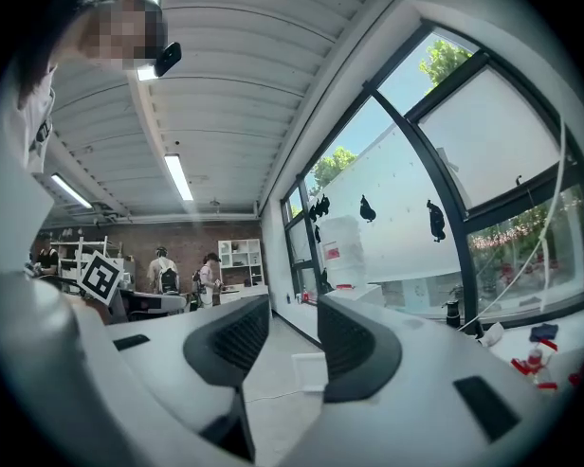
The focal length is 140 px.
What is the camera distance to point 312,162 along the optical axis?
208.1 centimetres

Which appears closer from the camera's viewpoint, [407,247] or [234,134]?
[407,247]

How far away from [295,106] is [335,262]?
76.03 inches

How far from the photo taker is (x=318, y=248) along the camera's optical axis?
6.961 ft

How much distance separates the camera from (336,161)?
5.398 ft

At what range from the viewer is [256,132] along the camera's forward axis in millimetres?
1770

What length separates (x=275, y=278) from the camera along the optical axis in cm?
319.6

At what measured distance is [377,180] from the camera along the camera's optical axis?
115.1 cm

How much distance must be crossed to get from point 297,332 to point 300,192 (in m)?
2.402

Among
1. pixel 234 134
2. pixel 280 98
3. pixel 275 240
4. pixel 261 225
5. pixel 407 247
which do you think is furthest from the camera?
pixel 261 225

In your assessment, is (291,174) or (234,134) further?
(291,174)

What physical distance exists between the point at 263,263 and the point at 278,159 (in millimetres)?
2698

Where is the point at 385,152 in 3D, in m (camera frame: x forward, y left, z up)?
(1.031, -0.834, 0.712)

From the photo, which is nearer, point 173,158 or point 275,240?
point 173,158

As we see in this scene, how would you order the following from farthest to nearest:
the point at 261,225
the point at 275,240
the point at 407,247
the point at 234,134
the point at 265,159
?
the point at 261,225, the point at 275,240, the point at 265,159, the point at 234,134, the point at 407,247

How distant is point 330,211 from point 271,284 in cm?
252.0

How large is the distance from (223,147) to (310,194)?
63.05 inches

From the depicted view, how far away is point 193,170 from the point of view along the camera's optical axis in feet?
7.142

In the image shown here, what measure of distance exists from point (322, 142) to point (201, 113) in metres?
1.655

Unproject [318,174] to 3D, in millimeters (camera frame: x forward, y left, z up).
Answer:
(2037, -396, 888)

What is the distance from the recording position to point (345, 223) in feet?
2.833

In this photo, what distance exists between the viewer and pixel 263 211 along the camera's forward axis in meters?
3.957

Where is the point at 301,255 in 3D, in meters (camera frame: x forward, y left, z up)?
(2.621, -0.167, -0.406)
